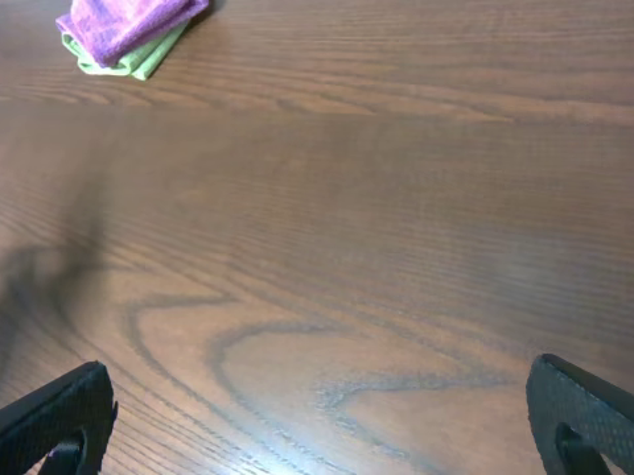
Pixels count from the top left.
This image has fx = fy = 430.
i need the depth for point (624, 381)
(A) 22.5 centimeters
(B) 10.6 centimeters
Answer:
(A)
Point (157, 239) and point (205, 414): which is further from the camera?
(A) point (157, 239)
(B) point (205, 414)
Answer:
(A)
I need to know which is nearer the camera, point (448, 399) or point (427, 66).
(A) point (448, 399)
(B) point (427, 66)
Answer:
(A)
